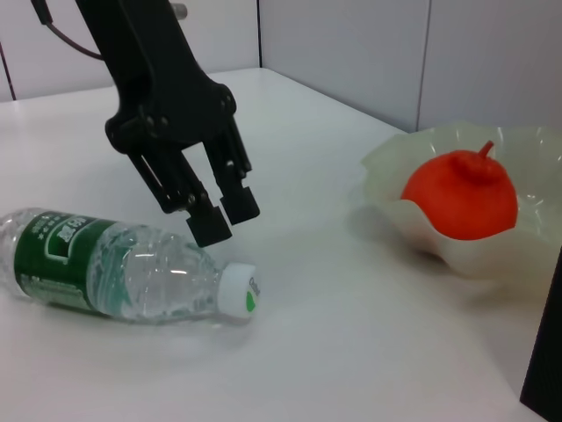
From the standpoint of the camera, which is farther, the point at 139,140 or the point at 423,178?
the point at 423,178

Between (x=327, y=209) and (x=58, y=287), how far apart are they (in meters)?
0.235

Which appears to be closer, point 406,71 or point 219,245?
point 219,245

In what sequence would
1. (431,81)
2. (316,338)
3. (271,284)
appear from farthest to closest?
(431,81) > (271,284) > (316,338)

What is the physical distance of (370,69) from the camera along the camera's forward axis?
27.40 inches

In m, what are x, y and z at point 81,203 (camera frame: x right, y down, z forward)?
(-0.189, -0.008, 0.493)

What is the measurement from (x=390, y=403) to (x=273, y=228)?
0.652 ft

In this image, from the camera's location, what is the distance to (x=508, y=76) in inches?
20.44

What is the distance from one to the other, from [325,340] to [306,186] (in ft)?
0.718

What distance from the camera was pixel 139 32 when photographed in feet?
0.853

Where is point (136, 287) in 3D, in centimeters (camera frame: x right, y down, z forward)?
(-9.0, 4.5, 32.1)

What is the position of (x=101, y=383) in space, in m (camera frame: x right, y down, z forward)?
(-0.104, 0.096, 0.300)

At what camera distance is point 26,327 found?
0.343 metres

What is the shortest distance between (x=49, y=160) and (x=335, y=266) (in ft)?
1.183

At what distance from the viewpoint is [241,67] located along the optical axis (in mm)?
940

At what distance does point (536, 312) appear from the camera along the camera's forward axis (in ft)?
1.150

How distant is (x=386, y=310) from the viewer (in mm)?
353

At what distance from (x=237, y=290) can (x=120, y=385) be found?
82 millimetres

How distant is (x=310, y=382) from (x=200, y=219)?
112 millimetres

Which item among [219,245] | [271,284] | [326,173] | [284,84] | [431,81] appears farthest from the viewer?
[284,84]

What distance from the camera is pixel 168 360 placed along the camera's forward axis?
31.5 centimetres

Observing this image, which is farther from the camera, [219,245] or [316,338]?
[219,245]

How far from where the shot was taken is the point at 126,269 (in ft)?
1.052
